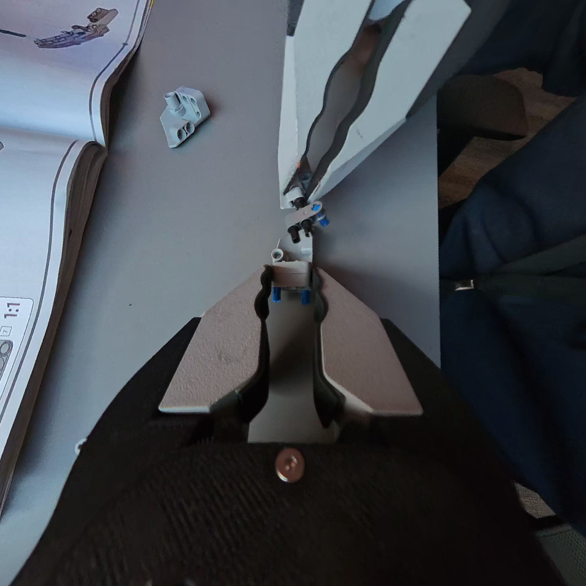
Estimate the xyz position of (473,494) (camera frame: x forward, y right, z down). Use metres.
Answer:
(0.049, 0.036, 0.040)

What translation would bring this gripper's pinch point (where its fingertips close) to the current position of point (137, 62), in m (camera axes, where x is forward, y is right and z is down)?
(0.024, -0.112, -0.150)

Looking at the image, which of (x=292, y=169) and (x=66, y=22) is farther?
(x=66, y=22)

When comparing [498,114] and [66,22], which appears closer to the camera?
[66,22]

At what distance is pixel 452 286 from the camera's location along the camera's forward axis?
0.739 ft

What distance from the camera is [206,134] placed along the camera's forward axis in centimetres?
17.1

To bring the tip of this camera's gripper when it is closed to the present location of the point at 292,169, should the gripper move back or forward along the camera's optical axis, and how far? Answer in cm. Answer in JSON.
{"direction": "back", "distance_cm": 2.2}

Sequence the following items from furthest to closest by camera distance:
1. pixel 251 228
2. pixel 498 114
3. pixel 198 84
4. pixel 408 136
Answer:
pixel 498 114 → pixel 408 136 → pixel 198 84 → pixel 251 228

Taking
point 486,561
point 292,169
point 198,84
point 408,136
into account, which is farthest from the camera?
point 408,136

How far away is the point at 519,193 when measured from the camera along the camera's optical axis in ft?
0.667

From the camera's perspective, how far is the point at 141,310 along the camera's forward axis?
137 millimetres

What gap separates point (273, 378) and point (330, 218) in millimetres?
111

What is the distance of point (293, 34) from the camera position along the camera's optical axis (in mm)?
101

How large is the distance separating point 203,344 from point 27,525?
0.123 m

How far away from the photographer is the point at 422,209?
18.6 cm

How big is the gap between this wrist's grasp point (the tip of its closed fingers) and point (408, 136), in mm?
157

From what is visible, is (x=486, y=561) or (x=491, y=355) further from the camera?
(x=491, y=355)

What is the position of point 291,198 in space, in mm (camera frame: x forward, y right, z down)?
(141, -1, -54)

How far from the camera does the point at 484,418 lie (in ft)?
0.679

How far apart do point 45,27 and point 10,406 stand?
0.792 feet

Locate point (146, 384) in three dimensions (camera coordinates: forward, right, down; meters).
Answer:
(0.070, -0.041, 0.026)

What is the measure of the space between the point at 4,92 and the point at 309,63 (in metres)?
0.175

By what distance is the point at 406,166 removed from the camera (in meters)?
0.194

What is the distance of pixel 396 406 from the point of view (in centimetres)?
6.4

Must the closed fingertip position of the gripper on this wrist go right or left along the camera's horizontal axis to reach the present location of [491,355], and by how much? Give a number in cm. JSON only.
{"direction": "right", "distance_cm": 16.0}

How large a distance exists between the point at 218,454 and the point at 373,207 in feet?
0.580

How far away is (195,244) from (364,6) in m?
0.134
